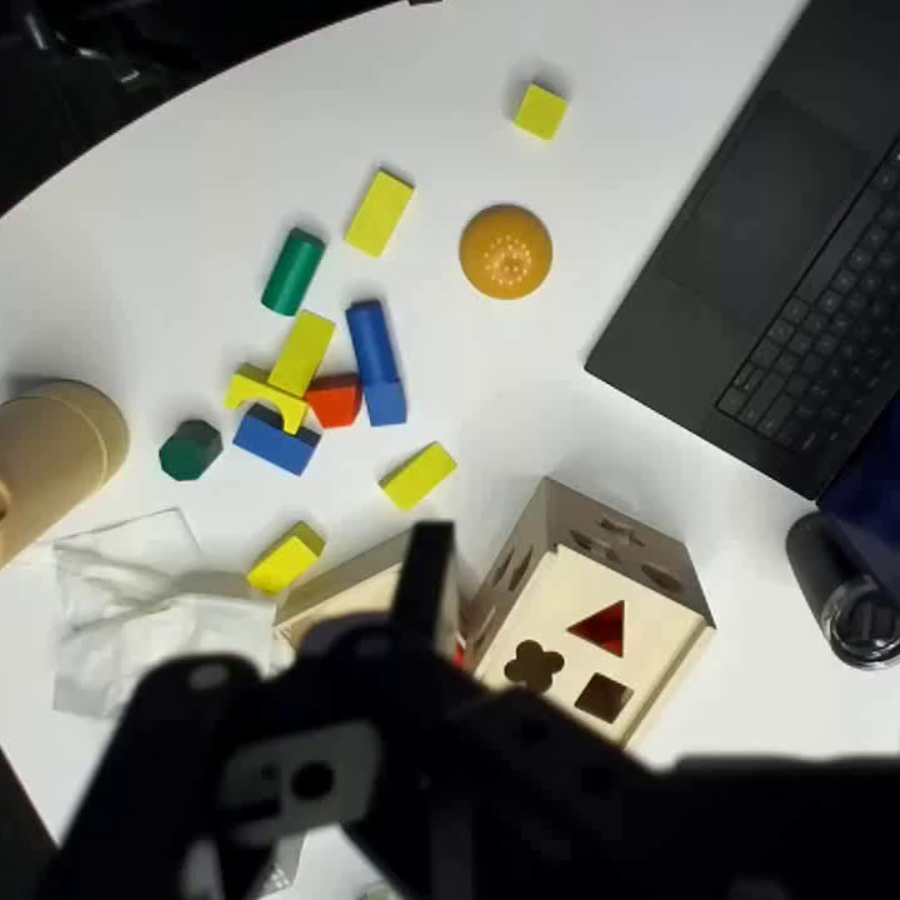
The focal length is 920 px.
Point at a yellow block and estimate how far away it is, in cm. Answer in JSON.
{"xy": [385, 201], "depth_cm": 69.1}
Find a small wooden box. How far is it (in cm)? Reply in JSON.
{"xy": [590, 633], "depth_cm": 70.3}
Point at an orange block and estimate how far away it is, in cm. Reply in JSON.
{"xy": [335, 391], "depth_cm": 74.1}
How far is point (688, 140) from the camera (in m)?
0.69
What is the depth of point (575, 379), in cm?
75.3
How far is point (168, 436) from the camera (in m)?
0.76
